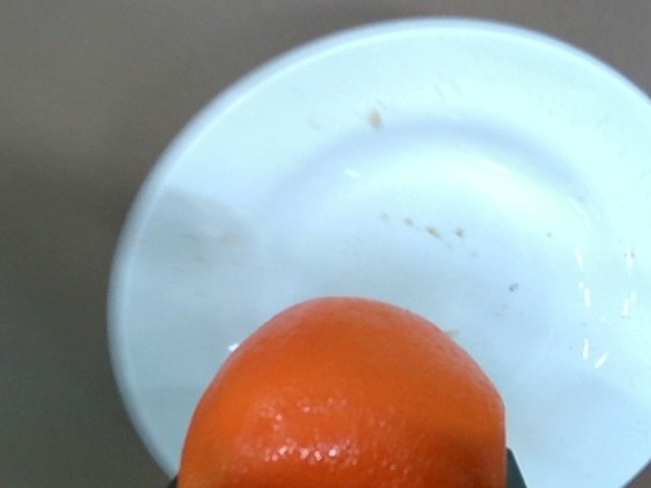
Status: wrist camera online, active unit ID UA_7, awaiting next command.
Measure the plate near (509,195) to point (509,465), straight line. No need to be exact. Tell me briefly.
Best guess: 4in.

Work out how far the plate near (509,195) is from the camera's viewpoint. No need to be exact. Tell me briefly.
The camera is 8in from the plate near (509,195).

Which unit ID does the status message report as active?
UA_7

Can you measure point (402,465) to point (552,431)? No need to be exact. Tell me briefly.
About 6in apart.

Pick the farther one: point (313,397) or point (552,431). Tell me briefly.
Point (552,431), it's more distant.

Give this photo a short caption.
Round object above a crumb-dotted plate

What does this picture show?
A glossy orange, rounded object is in the foreground, with a white plate dotted with crumbs on a brownish-grey surface behind it.

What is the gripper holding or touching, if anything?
It seems to be holding a shiny, rounded orange object, though the gripper itself is barely visible.

